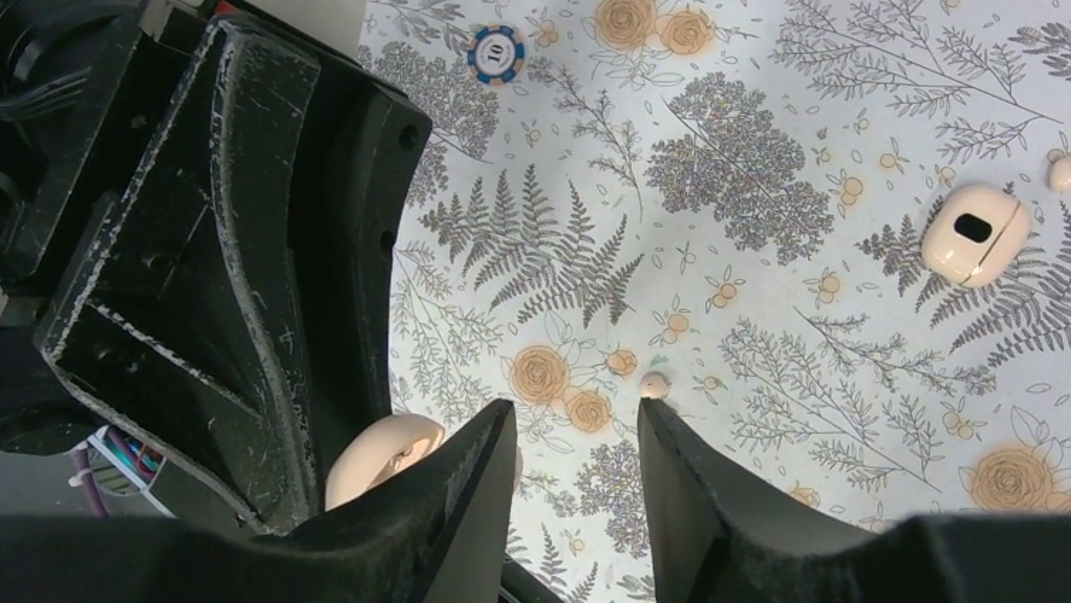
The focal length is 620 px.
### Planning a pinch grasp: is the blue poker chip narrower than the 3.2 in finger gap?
Yes

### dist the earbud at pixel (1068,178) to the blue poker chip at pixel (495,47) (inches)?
The earbud at pixel (1068,178) and the blue poker chip at pixel (495,47) sit about 14.0 in from each other.

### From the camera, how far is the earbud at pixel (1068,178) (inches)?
The distance from the camera to the earbud at pixel (1068,178) comes out to 13.4 in.

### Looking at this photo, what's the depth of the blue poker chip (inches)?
The range from the camera to the blue poker chip is 16.3 in.

